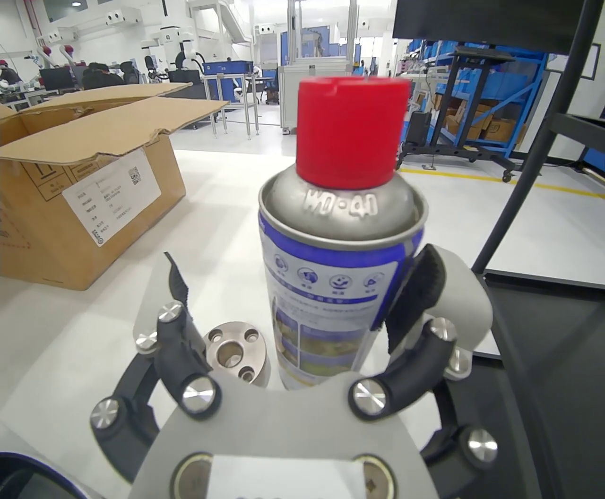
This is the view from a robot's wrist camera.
### Depth ordering question: the spot at <300, 147> in front of the round metal flange at <234, 352> relative to the camera? Return a boolean.
True

### What's the extra depth of the spot at <499, 414> beyond the spot at <63, 125> (inches)? Roughly is fine.
14

### Let me know the depth of the spot at <234, 314>. In inches, please. Roughly is fine.
9

### What distance is the spot at <316, 163> from the camera at (inches)? Roughly is fine.
3

### Q: distance between the round metal flange at <234, 352> and the spot at <300, 147> (inches)? Roughly is fine.
7

